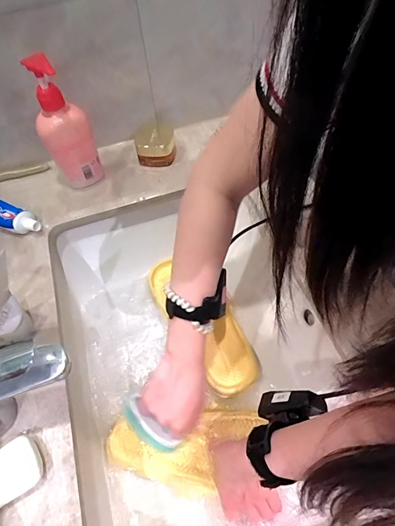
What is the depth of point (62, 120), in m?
0.443
